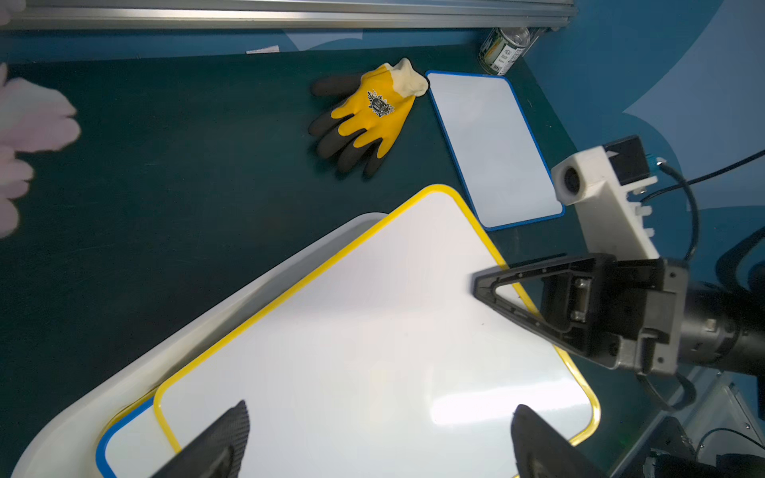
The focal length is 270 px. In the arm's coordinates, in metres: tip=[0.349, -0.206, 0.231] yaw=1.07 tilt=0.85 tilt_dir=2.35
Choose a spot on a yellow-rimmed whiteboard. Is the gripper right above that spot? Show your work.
Yellow-rimmed whiteboard: at (381, 374)
Where the gripper would land: (326, 373)
Error right in the picture ≈ 0.044 m
Error up in the picture ≈ -0.001 m
Picture right, in the arm's axes = (cos(yaw), sin(yaw)) = (cos(1.07), sin(1.07)) = (0.480, 0.877)
Picture up, in the arm's axes = (-sin(yaw), cos(yaw)) = (-0.877, 0.480)
Move = error right · picture right + error up · picture up = 0.044 · (0.480, 0.877) + (-0.001) · (-0.877, 0.480) = (0.022, 0.038) m
Goal = tip + move = (0.349, -0.206) + (0.022, 0.038) = (0.371, -0.168) m
Distance to move = √(0.022² + 0.038²) = 0.044 m
Lined up (within 0.02 m)? 0.044 ≥ 0.02, so no
